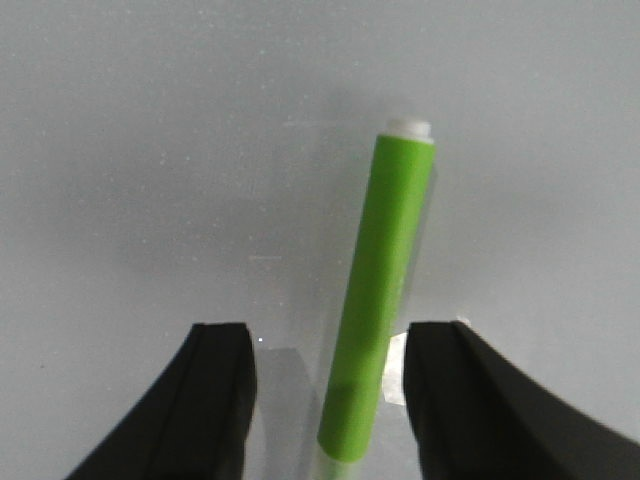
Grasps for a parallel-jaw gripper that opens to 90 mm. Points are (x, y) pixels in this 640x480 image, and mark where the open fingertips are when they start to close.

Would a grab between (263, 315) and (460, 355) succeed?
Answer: Yes

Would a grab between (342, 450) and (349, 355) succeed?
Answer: No

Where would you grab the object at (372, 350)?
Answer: [[306, 281], [433, 305]]

